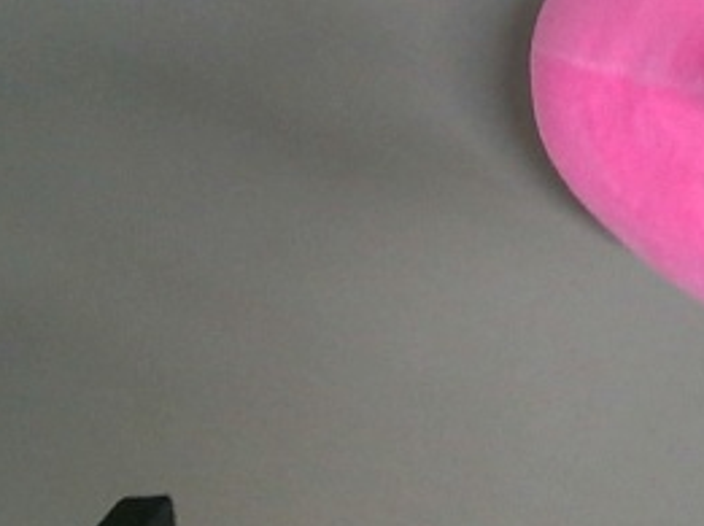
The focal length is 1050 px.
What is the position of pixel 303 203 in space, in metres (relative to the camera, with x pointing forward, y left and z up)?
(0.432, 0.018, 0.025)

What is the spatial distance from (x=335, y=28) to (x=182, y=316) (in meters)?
0.135

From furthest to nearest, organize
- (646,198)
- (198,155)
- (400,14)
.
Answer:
(198,155) → (400,14) → (646,198)

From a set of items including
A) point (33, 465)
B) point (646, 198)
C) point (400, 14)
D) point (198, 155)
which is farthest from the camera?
point (33, 465)

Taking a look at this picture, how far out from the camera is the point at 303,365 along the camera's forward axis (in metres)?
0.451

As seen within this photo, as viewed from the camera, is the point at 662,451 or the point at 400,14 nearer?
the point at 400,14

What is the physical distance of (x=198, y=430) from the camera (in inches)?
18.34

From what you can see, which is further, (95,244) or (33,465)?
(33,465)

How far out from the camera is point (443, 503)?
1.508ft

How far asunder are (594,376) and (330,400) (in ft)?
0.362

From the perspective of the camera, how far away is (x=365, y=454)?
0.459 m

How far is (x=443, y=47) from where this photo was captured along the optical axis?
1.330ft

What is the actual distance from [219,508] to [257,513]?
16 mm

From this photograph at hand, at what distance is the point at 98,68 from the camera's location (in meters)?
0.429

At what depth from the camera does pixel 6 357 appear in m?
0.468

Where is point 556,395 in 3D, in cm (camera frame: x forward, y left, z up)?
(43.9, -8.6, -5.5)

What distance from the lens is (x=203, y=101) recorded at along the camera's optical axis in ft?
1.397

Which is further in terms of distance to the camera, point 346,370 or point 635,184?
point 346,370

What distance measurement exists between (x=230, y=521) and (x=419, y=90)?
0.202 meters

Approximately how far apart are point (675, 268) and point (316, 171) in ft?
0.524

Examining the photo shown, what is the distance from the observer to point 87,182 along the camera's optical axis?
442mm

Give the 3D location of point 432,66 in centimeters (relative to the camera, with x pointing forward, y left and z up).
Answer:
(40.8, -3.2, 7.7)

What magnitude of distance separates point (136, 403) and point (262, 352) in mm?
58
